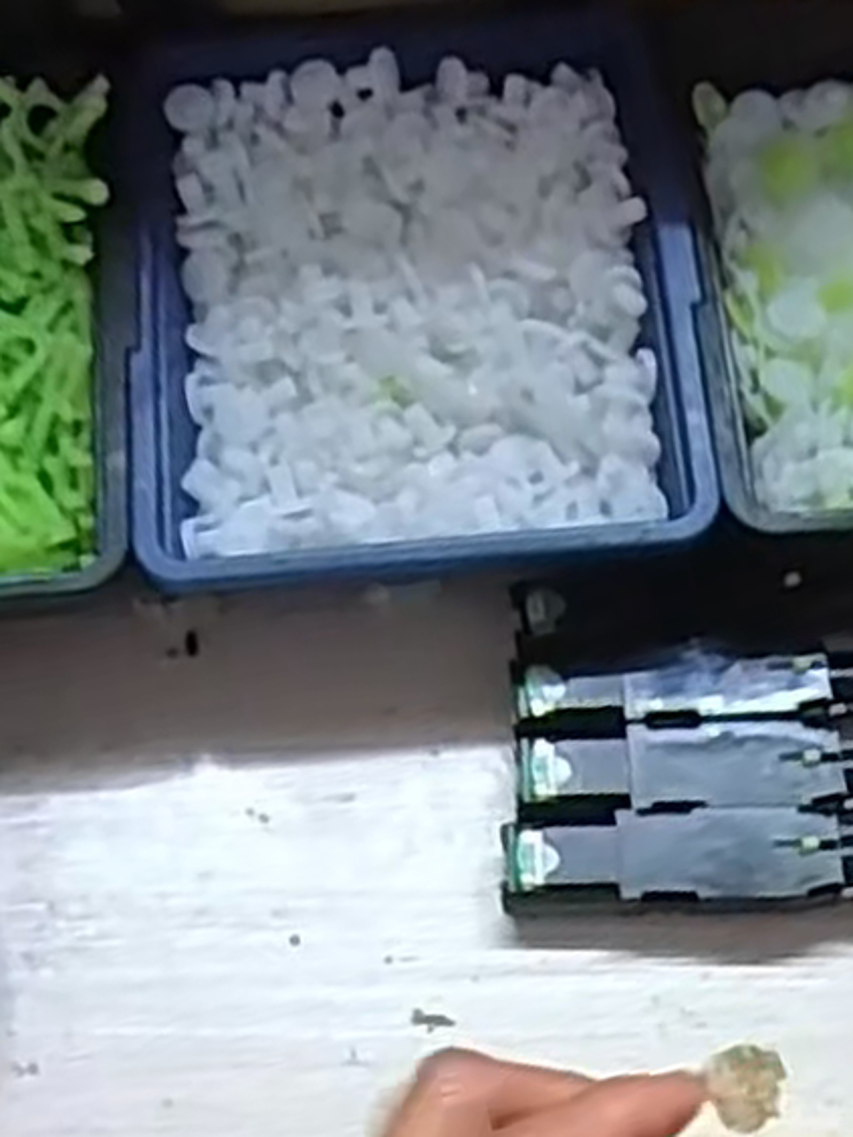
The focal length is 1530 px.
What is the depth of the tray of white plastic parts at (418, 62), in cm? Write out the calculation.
Opposite edges: (137, 294), (703, 294)
True span ≈ 15.1 cm
Span in pixels = 703 - 137 = 566 px
Distance from the camera = focal length · true span / span in pixels = 1530 · 15.1 / 566 = 40.8 cm
